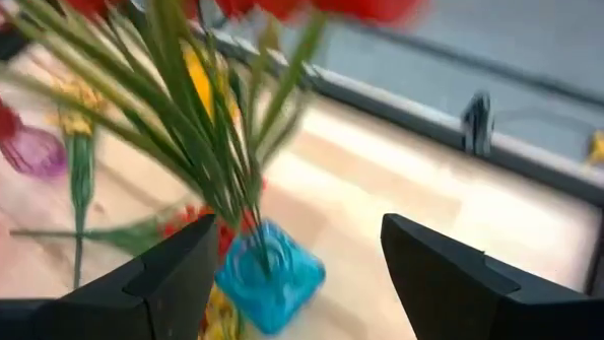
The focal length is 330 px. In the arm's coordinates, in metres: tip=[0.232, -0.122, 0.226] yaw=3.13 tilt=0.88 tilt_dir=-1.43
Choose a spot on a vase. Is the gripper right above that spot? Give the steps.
Vase: pixel (274, 275)
Spot straight below the gripper: (332, 312)
Offset right in the image: about -0.034 m
Offset up in the image: about 0.012 m
Image right, in the arm's axes = (cos(yaw), sin(yaw)) = (cos(3.13), sin(3.13)) = (-1.000, 0.012)
Image up, in the arm's axes = (-sin(yaw), cos(yaw)) = (-0.012, -1.000)
Move = offset right * image right + offset up * image up = -0.034 * (-1.000, 0.012) + 0.012 * (-0.012, -1.000) = (0.034, -0.012) m
Goal = tip + move = (0.232, -0.122) + (0.034, -0.012) = (0.266, -0.134) m
Length of the move = sqrt(0.034^2 + (-0.012)^2) = 0.036 m
Lined up (within 0.02 m)? 0.036 >= 0.02, so no
